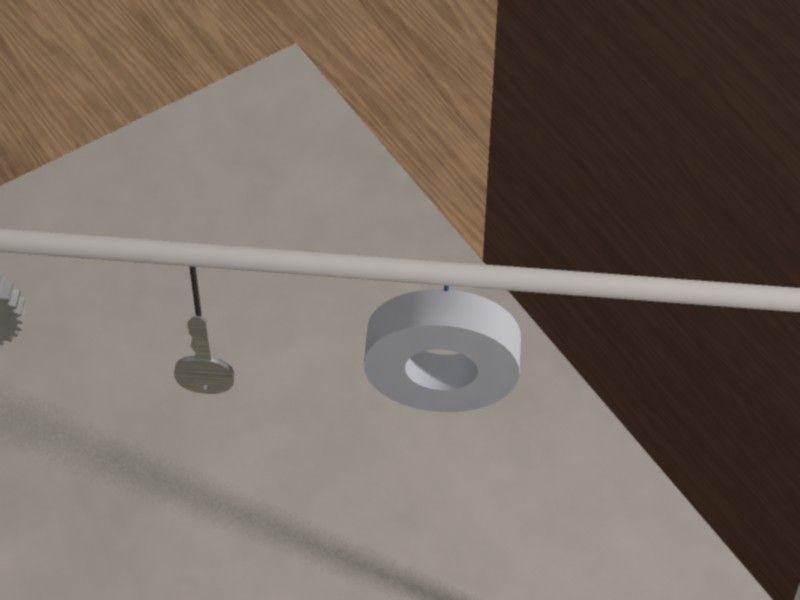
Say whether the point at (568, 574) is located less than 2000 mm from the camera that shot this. yes
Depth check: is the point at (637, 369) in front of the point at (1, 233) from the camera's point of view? no
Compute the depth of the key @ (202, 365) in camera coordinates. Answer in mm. Estimated at 978 mm.
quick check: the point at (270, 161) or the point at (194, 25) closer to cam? The point at (270, 161) sits closer.
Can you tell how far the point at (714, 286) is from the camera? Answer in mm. Close to 897 mm.
